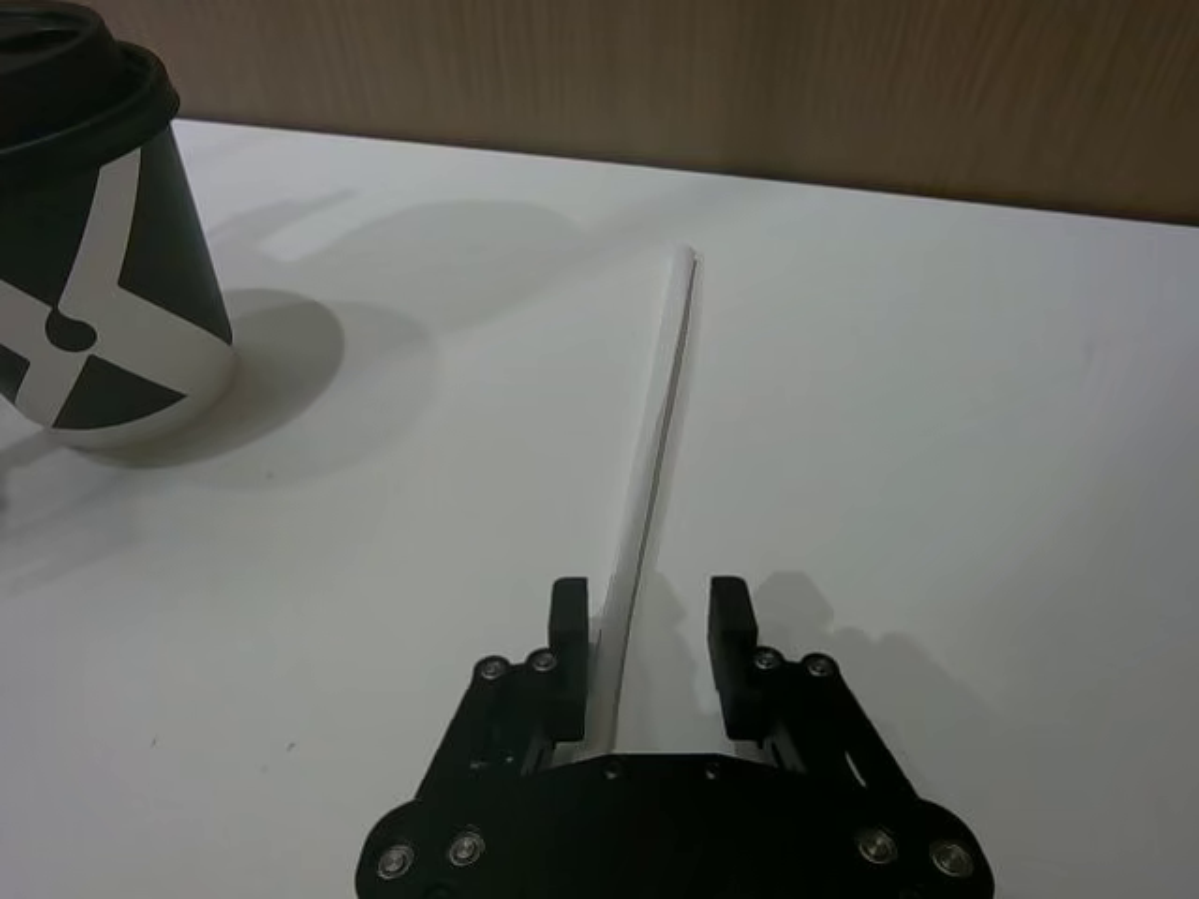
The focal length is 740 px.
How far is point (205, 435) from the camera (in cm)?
23.1
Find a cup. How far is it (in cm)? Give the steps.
Position in the image: (115, 319)
Endpoints: (117, 42), (117, 444)
Size in pixels = 444 - 42 = 402 px
Actual size: about 11.0 cm
Depth = focal length * actual size / size in pixels = 740 * 11.0 / 402 = 20.2 cm
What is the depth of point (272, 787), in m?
0.160
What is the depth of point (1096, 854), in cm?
14.9
